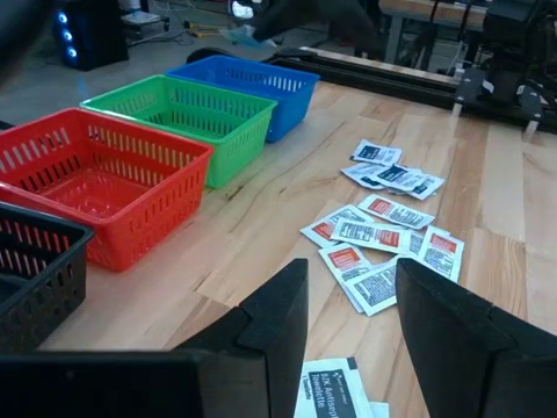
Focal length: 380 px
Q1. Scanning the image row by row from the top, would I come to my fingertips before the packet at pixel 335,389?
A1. Yes.

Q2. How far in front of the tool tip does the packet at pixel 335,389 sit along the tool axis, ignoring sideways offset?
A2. 2.4 in.

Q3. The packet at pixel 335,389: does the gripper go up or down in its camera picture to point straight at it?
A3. Down.

